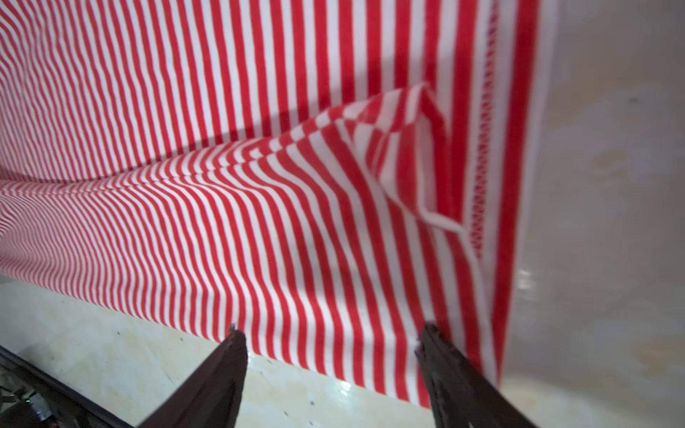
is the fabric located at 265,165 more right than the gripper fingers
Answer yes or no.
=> no
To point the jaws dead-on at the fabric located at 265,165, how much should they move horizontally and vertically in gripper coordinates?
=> 1.2 in to the left, 2.2 in up
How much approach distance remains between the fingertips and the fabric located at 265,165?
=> 1.4 in
